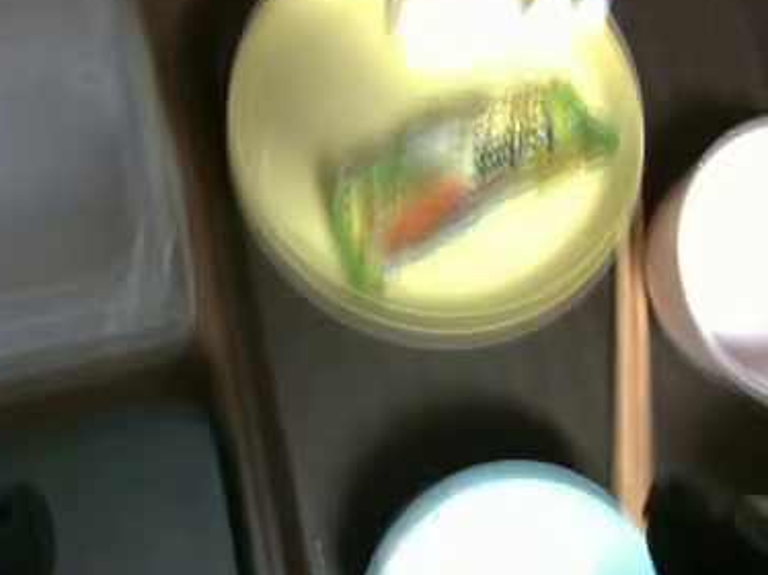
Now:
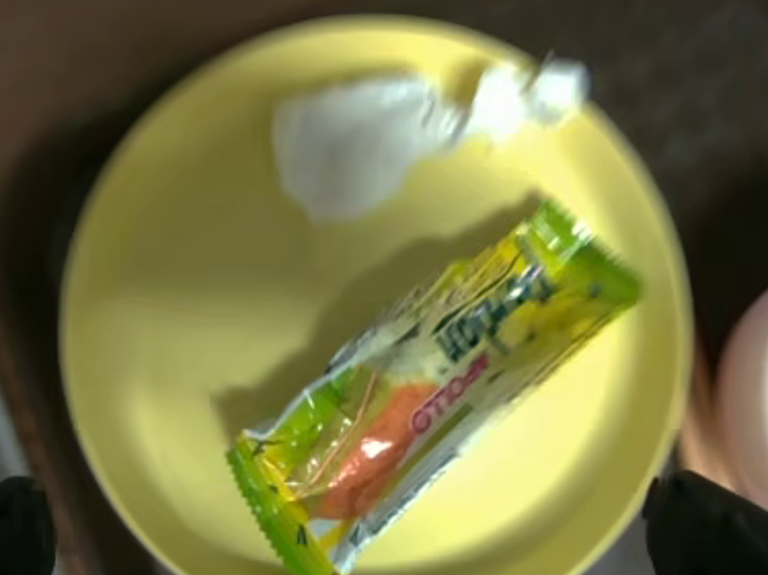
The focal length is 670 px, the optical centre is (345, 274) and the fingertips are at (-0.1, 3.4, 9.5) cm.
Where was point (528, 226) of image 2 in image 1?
[550, 96]
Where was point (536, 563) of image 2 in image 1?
[514, 307]
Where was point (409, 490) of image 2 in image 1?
[439, 242]
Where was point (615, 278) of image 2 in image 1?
[599, 143]
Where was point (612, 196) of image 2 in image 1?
[609, 88]
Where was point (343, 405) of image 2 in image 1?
[407, 179]
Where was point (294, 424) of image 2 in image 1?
[374, 181]
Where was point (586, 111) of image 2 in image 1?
[607, 25]
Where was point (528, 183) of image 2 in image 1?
[556, 70]
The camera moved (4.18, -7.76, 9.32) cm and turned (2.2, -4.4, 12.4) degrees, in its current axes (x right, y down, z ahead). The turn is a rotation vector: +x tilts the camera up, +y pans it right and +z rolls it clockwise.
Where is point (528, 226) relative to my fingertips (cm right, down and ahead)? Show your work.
In image 1: (550, 96)
Lens distortion: small
Corrected for the turn = (550, 96) rotated by (-2.2, 4.4, -12.4) degrees = (563, 73)
Parallax in y = 73 - 226 = -153 px
Pixels from centre = 73 - 274 = -201 px
Depth = (focal length * move down - pixels from centre * move ahead) / parallax = (670 * (-7.76) - (-201) * 9.32) / (-153) = (-5199.2 - (-1873.32)) / (-153) = -3325.88 / (-153) = 21.7 cm
Right of the camera = (x - centre x) * depth / focal length = (528 - 345) * 21.7 / 670 = 5.9 cm
Down from the camera = (y - centre y) * depth / focal length = (226 - 274) * 21.7 / 670 = -1.6 cm
From the fingertips = (right, down, depth) - fingertips = (5.9, -1.6, 21.7) - (-0.1, 3.4, 9.5) = (6.0, -5.0, 12.2) cm
Between the fingers? no
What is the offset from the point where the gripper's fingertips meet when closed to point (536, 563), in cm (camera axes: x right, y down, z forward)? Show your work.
In image 1: (514, 307)
Lens distortion: small
Corrected for the turn = (514, 307) rotated by (-2.2, 4.4, -12.4) degrees = (576, 290)
Parallax in y = 290 - 563 = -273 px
Pixels from centre = 290 - 274 = 16 px
Depth = (focal length * move down - pixels from centre * move ahead) / parallax = (670 * (-7.76) - 16 * 9.32) / (-273) = (-5199.2 - 149.12) / (-273) = -5348.32 / (-273) = 19.6 cm
Right of the camera = (x - centre x) * depth / focal length = (536 - 345) * 19.6 / 670 = 5.6 cm
Down from the camera = (y - centre y) * depth / focal length = (563 - 274) * 19.6 / 670 = 8.5 cm
From the fingertips = (right, down, depth) - fingertips = (5.6, 8.5, 19.6) - (-0.1, 3.4, 9.5) = (5.7, 5.1, 10.1) cm
Between the fingers? no
